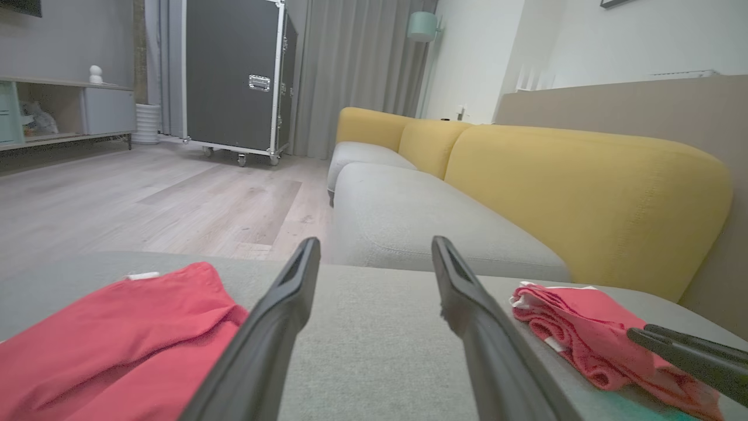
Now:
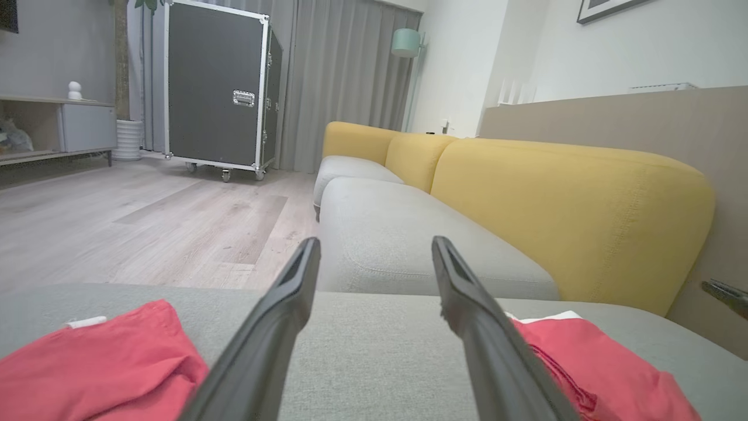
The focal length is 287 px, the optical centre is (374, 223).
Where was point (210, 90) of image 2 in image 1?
[227, 75]
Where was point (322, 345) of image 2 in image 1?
[347, 307]
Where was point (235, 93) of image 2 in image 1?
[251, 78]
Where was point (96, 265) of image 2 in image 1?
[122, 242]
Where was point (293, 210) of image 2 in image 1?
[307, 194]
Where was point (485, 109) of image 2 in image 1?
[503, 95]
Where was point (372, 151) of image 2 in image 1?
[386, 137]
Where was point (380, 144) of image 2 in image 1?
[393, 130]
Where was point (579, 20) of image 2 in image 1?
[603, 4]
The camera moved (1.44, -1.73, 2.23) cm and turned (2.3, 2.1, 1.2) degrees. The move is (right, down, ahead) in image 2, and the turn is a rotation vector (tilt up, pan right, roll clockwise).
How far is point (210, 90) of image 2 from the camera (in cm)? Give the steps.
Same point in image 1: (227, 75)
Lens distortion: small
Corrected for the turn = (227, 75) rotated by (-2.3, -2.1, -1.2) degrees = (214, 90)
Parallax in x = 214 - 210 = 4 px, too small to triangulate
Depth by eye ~ 212.0 cm
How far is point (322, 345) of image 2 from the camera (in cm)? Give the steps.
Same point in image 1: (347, 307)
Lens distortion: small
Corrected for the turn = (347, 307) rotated by (-2.3, -2.1, -1.2) degrees = (338, 321)
Parallax in y = 321 - 345 = -24 px
Pixels from centre = 321 - 223 = 98 px
Depth = (focal length * move down - pixels from centre * move ahead) / parallax = (287 * (-1.73) - 98 * 2.23) / (-24) = (-496.51 - 218.54) / (-24) = -715.05 / (-24) = 29.8 cm
